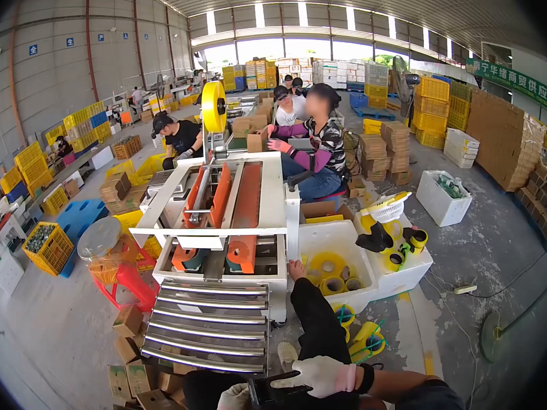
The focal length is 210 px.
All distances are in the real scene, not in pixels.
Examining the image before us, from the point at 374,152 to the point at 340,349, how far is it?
193.7cm

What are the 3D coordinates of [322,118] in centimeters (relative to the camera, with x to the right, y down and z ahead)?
(35.4, -61.3, 137.1)

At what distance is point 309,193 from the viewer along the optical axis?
1.532 meters

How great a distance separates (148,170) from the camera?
2.147m

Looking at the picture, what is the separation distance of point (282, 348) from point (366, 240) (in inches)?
28.92

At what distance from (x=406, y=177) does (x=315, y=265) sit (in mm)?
1792

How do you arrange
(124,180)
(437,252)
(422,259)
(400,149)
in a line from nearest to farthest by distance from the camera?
(422,259) → (437,252) → (124,180) → (400,149)

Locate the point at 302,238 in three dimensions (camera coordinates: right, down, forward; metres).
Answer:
(0.187, 0.211, 1.310)

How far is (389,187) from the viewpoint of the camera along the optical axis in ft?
7.195

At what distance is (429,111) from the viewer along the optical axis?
287.8 centimetres

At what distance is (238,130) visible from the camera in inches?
90.59

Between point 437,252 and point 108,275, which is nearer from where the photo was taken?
point 108,275

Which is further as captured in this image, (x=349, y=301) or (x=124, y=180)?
(x=124, y=180)

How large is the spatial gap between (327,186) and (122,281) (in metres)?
1.537

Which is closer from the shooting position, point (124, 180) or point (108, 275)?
point (108, 275)

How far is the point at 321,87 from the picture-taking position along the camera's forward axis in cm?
133.2

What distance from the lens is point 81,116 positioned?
3.446 metres

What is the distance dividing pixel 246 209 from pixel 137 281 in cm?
77.0

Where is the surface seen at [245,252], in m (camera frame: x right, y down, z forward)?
(-0.094, 0.164, 0.699)

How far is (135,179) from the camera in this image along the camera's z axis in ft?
6.441

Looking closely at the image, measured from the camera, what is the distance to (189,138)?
221.7 centimetres

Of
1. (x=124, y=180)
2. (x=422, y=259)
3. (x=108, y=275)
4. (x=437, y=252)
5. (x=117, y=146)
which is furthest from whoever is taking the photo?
(x=117, y=146)

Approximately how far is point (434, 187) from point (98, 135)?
6.911 meters
